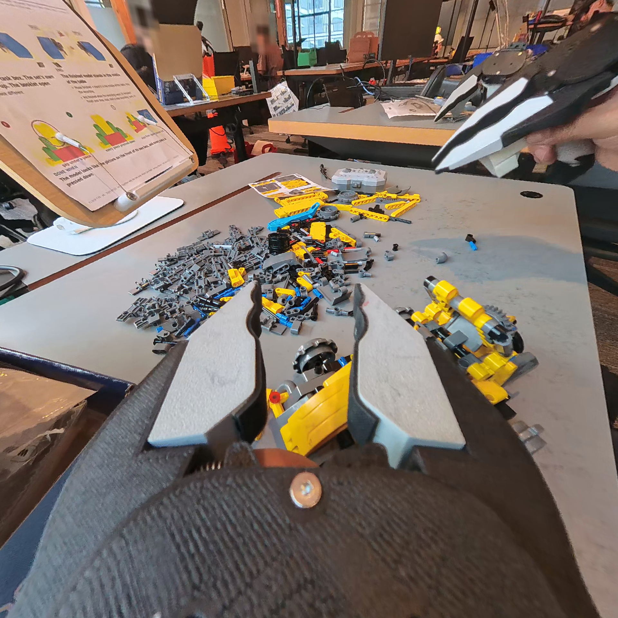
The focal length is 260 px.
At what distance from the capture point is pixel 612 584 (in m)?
0.129

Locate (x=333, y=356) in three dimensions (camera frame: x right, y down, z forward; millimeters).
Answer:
(20, 39, 214)

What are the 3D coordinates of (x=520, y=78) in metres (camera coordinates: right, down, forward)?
(0.216, -0.236, 0.265)

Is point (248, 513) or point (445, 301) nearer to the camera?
point (248, 513)

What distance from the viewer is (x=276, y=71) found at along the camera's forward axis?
3.365 m

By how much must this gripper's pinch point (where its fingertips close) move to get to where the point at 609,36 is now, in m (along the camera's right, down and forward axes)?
(0.248, -0.210, 0.061)

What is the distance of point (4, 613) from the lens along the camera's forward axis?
11.2 centimetres

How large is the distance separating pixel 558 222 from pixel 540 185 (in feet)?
0.536

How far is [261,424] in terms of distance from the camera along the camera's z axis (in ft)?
0.256

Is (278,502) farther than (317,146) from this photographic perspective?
No

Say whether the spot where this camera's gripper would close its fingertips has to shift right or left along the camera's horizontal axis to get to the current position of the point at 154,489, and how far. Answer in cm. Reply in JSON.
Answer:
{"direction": "left", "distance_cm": 3.1}

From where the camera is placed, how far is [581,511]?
0.493 ft

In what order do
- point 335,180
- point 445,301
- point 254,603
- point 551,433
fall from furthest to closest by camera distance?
point 335,180 → point 551,433 → point 445,301 → point 254,603

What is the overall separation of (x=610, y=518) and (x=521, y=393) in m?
0.077

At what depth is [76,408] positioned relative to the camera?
151mm

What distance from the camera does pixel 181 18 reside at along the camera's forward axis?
1418 millimetres

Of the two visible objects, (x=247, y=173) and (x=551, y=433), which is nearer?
(x=551, y=433)

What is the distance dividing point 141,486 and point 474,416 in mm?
79

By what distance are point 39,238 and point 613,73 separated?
29.13 inches

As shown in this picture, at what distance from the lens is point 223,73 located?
3496 mm

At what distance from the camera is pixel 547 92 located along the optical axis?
0.239m

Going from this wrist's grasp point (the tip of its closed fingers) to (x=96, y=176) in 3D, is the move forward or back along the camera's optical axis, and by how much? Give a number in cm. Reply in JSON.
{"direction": "forward", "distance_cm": 18.6}

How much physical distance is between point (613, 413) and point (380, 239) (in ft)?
1.089

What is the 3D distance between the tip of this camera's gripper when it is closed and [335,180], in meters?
0.431

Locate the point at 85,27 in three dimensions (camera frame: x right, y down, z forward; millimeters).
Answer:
(-349, -438, 404)

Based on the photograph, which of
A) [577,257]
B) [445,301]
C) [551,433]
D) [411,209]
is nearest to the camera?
[445,301]

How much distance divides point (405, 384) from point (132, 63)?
2644mm
